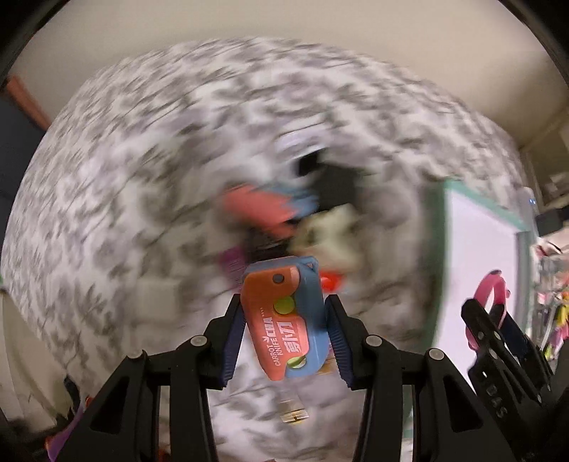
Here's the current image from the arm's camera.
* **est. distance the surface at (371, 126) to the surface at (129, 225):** 32.5 cm.
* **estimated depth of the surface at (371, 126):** 24.1 cm.
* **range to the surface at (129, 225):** 20.6 cm.
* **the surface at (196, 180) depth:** 22.0 cm.
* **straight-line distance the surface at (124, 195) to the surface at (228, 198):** 15.0 cm.
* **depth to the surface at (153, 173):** 22.1 cm.
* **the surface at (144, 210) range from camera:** 21.1 cm.
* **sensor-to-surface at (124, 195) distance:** 21.4 cm.
